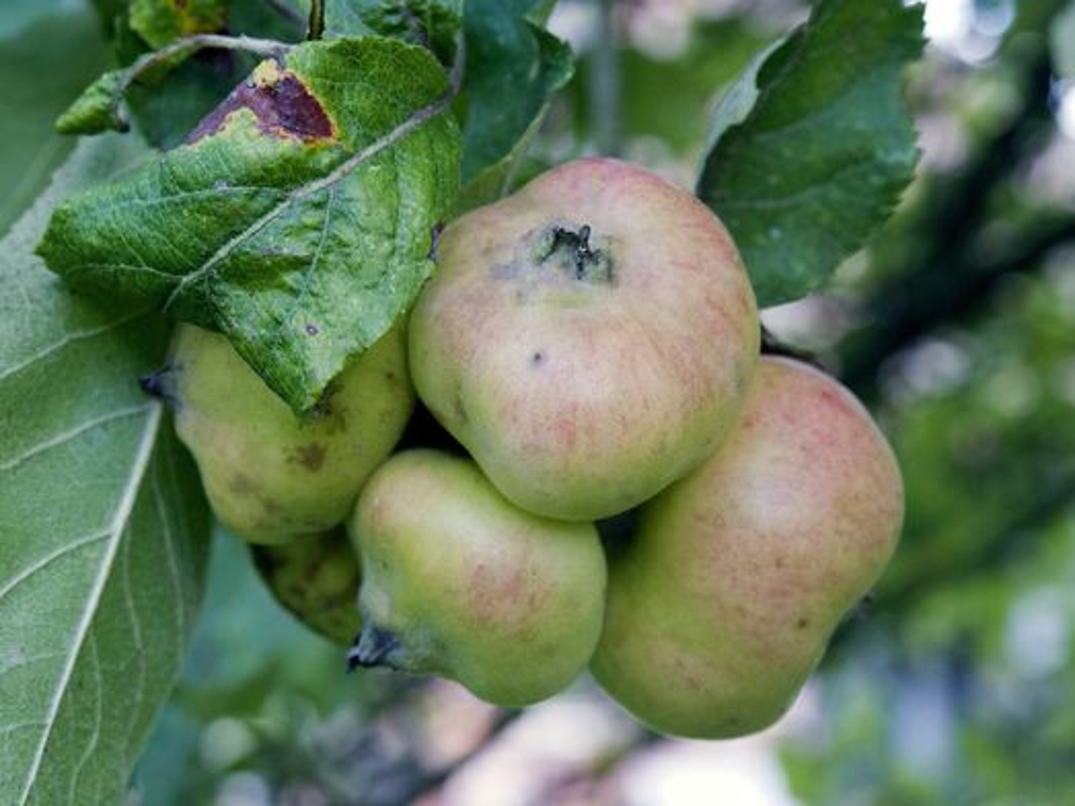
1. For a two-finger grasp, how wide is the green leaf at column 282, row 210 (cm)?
4.1 centimeters
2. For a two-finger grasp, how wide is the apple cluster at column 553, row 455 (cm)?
11.0 centimeters
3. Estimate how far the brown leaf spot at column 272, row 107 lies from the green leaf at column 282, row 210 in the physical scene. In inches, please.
0.6 inches
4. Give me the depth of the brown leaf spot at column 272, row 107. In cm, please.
35.4 centimeters
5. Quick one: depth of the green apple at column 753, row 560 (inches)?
14.8 inches
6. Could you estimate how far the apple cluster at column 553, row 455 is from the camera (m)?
0.348 meters
